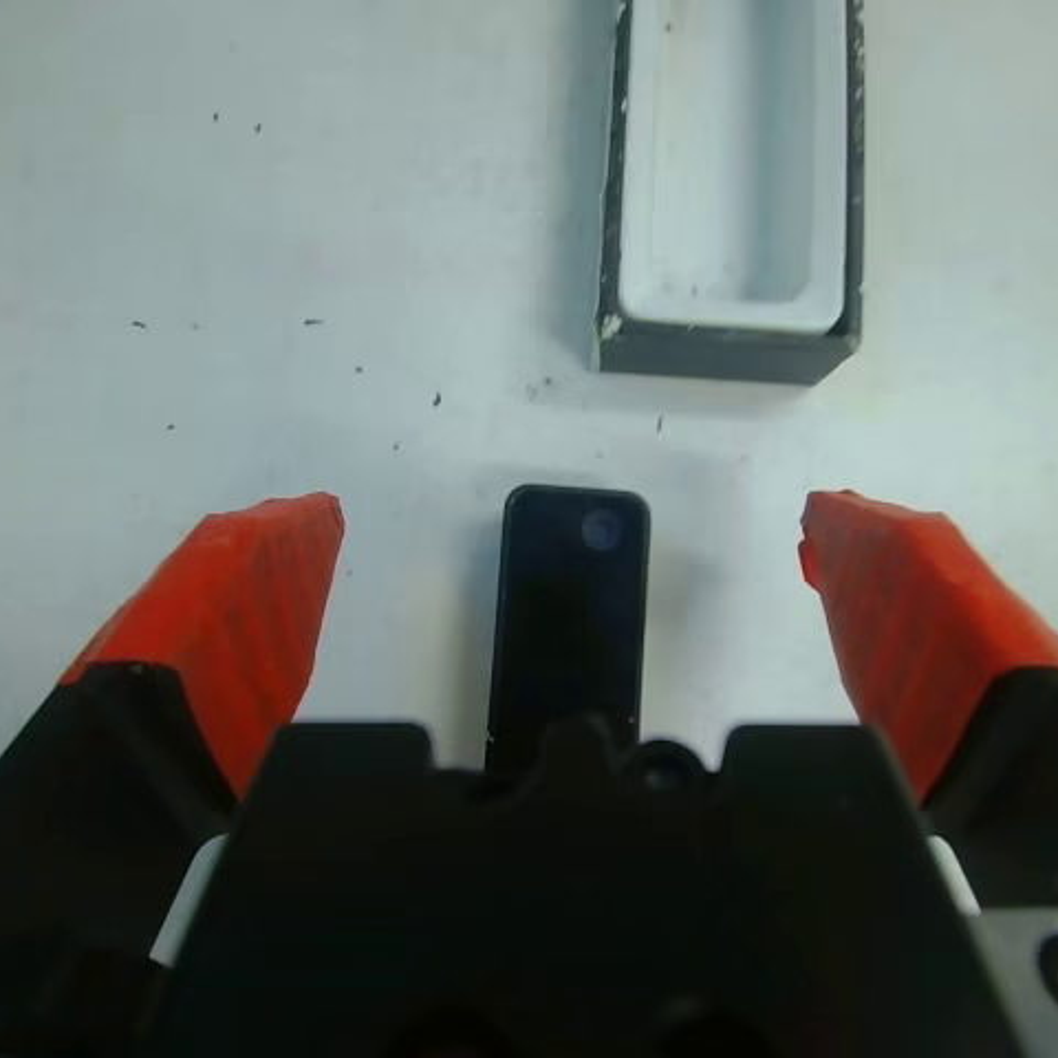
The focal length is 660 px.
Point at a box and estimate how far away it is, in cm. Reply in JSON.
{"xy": [721, 347], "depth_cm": 12.3}
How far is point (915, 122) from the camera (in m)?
0.145
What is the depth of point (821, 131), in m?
0.121
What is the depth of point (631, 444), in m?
0.137
